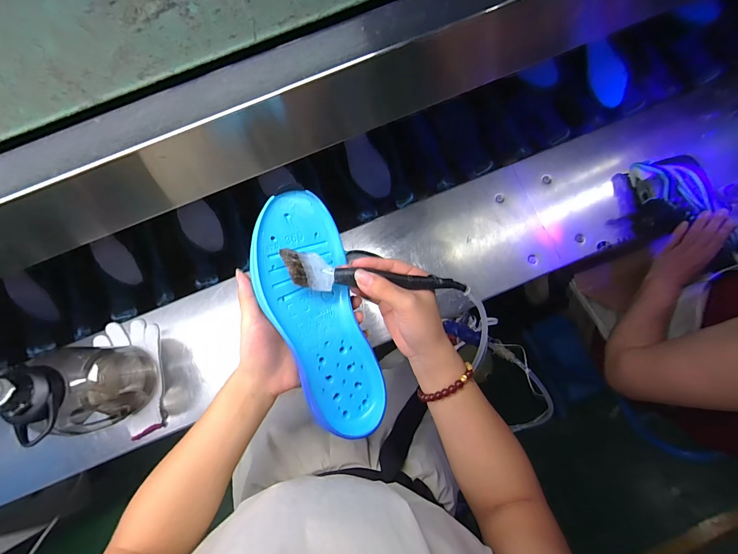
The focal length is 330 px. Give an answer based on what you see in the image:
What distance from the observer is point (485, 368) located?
678 mm

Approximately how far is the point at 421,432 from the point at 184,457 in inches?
11.20

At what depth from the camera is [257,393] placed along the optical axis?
0.326m

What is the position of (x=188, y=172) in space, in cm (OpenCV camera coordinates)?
(-33.9, -19.7, 62.3)

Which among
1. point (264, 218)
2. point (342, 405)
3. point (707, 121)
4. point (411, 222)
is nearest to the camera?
point (264, 218)

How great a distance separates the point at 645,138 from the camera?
2.666 feet

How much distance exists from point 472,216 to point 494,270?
12.2 centimetres

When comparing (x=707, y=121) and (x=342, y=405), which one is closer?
(x=342, y=405)

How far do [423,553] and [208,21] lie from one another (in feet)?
1.443

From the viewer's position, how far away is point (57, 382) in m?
0.460

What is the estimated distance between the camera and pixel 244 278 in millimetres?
321

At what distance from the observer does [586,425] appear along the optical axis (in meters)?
1.422

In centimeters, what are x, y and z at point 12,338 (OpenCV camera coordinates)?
(-76.7, 13.2, 71.1)

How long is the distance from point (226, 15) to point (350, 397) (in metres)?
0.375

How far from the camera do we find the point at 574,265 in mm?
828

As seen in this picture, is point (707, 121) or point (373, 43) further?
point (707, 121)

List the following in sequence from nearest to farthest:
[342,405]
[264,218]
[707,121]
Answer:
1. [264,218]
2. [342,405]
3. [707,121]

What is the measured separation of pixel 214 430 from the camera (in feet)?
1.032

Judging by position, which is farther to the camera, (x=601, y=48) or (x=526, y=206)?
(x=601, y=48)

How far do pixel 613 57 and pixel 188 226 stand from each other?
3.532ft

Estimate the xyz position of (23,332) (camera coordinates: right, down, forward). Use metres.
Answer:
(-0.750, 0.121, 0.717)

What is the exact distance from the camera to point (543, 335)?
1243 mm

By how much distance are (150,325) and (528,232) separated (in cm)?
79.4
